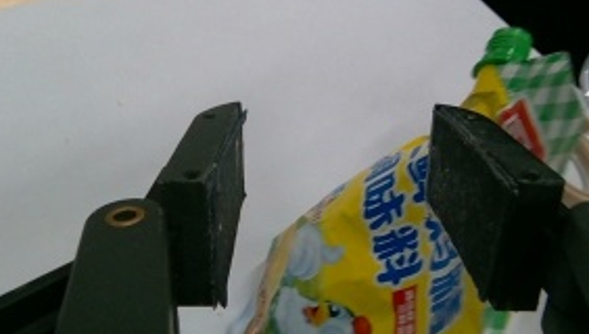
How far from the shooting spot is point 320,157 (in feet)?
1.152

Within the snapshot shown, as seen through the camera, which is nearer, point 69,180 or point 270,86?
point 69,180

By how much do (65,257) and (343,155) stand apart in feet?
0.680

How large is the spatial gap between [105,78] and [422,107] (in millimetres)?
283

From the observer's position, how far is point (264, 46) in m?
0.388

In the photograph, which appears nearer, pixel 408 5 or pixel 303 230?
pixel 303 230

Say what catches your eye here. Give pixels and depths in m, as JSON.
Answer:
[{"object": "pouch", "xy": [381, 268], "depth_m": 0.183}]

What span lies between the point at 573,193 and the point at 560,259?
25.9 centimetres

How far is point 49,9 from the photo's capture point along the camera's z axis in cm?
31.8

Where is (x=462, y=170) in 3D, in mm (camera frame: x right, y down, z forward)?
(34, 1, 91)

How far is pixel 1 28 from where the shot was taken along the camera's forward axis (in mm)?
296

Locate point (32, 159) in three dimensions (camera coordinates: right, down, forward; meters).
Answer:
(-0.152, -0.004, 0.261)

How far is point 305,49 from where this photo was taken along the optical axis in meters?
0.409

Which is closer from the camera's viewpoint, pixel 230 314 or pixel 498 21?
pixel 230 314

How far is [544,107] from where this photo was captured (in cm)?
14.5

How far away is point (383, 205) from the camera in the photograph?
0.618 ft

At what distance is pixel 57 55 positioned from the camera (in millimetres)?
302

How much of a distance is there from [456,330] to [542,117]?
0.078 metres
